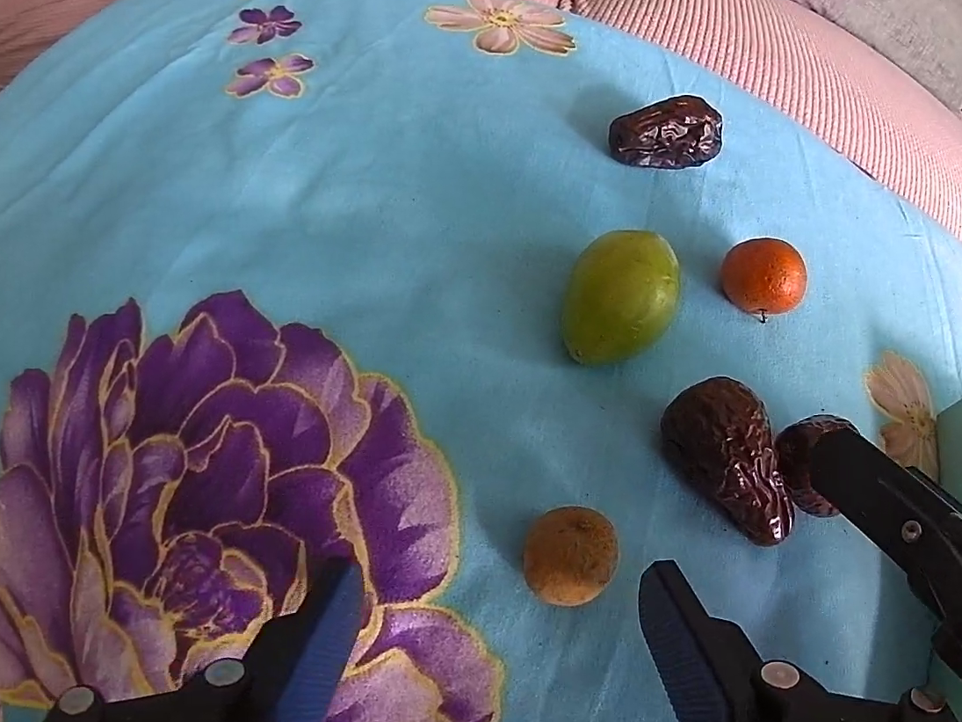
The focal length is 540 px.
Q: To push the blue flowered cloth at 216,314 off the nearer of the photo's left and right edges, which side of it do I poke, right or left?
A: right
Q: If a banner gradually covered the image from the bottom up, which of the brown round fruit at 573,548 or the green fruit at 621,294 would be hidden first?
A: the brown round fruit
